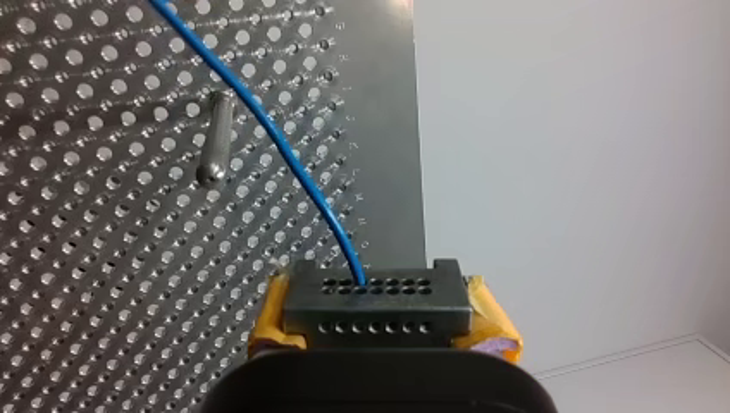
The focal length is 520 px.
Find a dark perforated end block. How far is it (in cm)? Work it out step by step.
Pixel: (408, 310)
Opposite edges: (284, 303), (469, 303)
Size in the image = 469 − 284 = 185 px
Physical size ≈ 4.0 cm
Depth = focal length × physical size / size in the image = 520 × 4.0 / 185 = 11.2 cm
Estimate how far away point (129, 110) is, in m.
0.33
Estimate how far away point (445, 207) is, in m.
1.17
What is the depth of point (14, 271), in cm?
35.4
